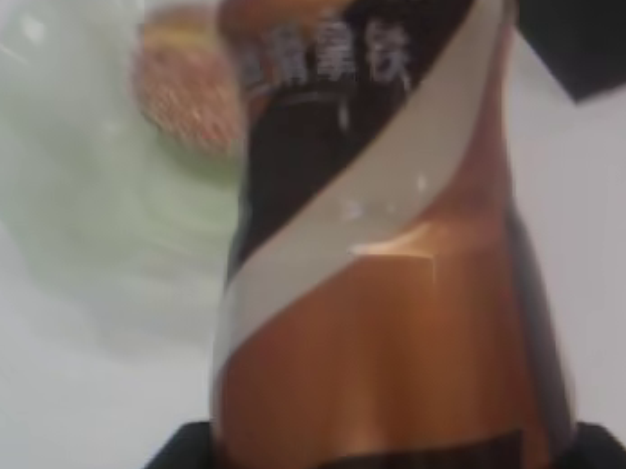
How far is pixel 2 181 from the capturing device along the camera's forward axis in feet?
1.261

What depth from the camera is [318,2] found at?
0.324 feet

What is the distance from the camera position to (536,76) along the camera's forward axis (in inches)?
17.39

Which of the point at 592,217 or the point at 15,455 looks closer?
the point at 15,455

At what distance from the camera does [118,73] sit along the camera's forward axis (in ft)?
1.444

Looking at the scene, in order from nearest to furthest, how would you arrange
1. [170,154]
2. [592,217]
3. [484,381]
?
[484,381] < [592,217] < [170,154]

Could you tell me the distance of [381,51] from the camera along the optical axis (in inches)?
3.84

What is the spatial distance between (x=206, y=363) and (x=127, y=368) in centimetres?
3.3

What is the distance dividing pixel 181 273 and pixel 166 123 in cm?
6.6

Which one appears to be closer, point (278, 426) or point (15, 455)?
point (278, 426)

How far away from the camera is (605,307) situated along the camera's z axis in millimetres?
353

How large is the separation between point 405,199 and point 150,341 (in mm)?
295

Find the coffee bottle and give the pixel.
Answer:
(376, 303)

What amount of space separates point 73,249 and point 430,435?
326 millimetres

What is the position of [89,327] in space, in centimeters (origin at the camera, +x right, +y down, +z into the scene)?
(-9.5, 4.0, 38.8)

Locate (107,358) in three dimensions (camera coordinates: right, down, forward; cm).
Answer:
(-8.5, 5.2, 37.7)

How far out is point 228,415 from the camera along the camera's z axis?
0.105 metres

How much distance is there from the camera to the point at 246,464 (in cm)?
10.2
